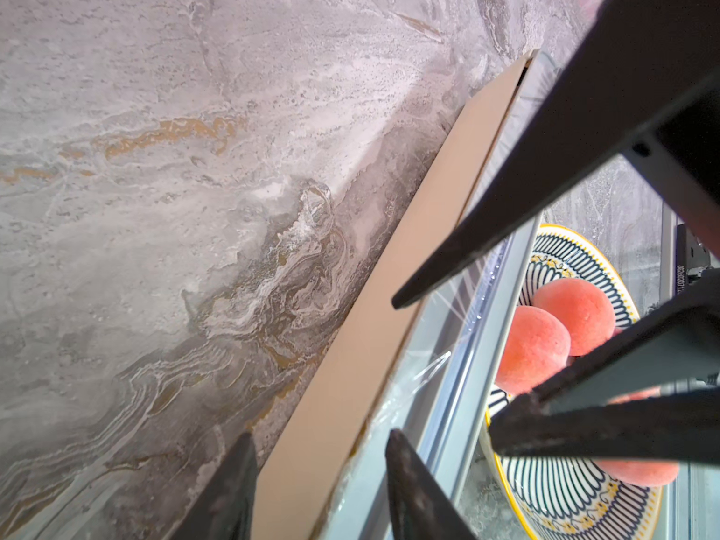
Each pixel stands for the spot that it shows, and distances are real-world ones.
the spot at (247, 183) / the spot at (356, 284) distance	3in
the spot at (54, 339) / the spot at (248, 303) distance	3in
the spot at (462, 503) / the spot at (150, 18) distance	12in
